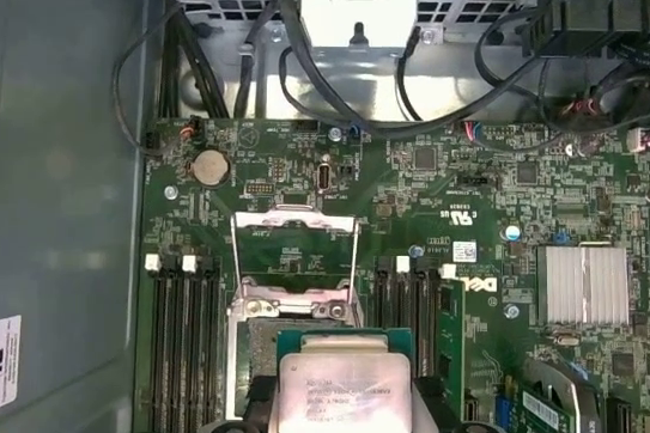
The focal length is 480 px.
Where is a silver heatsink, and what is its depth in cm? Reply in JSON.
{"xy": [582, 279], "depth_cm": 25.5}
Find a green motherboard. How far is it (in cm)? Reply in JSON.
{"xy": [460, 209], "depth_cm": 27.0}
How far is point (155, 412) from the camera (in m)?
0.264
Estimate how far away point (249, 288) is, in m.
0.267
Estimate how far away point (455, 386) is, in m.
0.234
